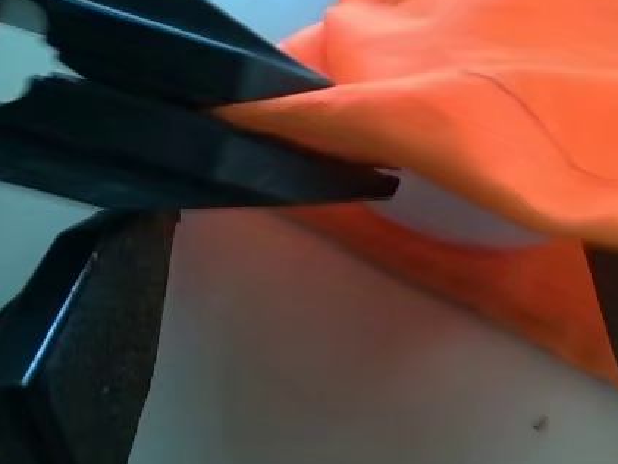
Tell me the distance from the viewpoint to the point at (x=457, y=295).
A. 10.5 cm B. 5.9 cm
A
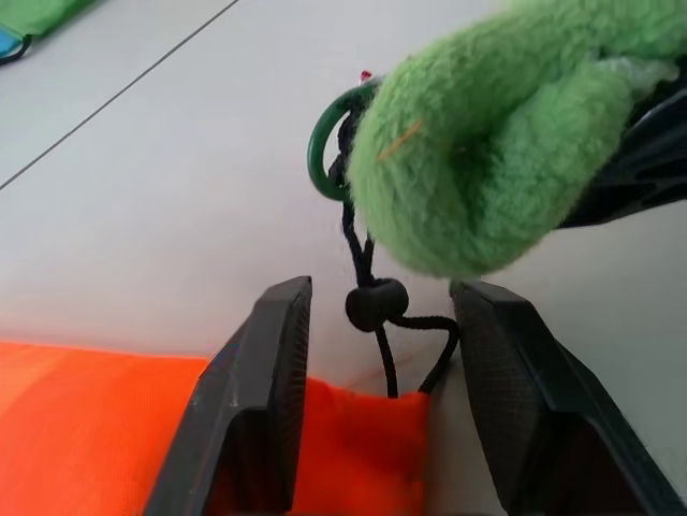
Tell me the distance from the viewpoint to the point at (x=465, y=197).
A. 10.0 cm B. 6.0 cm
B
